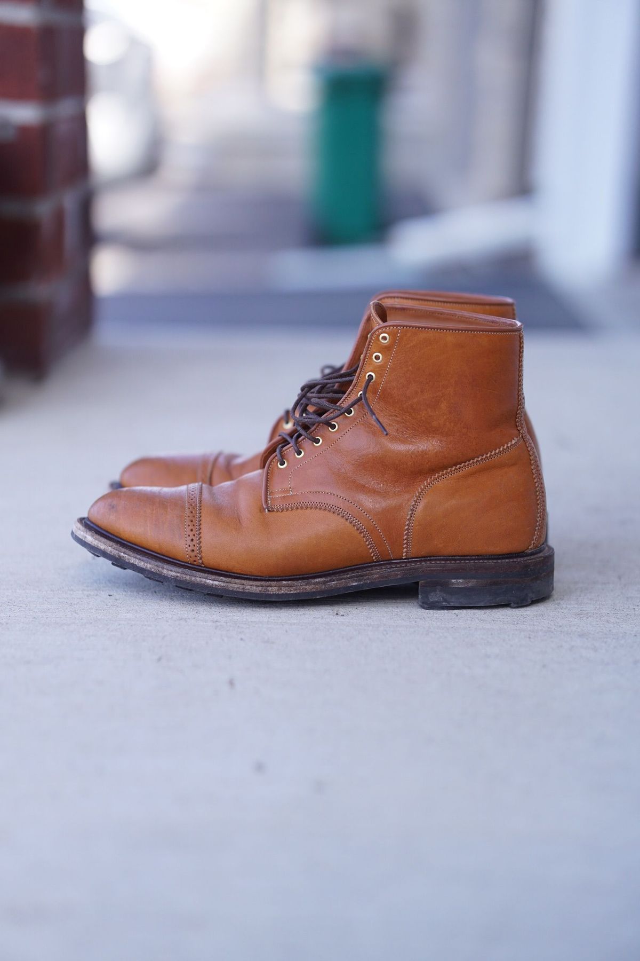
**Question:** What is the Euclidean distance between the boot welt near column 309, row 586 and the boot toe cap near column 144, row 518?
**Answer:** 11.4 cm

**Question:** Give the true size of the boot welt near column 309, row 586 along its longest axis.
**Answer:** 30.8 cm

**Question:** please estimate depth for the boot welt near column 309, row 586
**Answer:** 97.8 cm

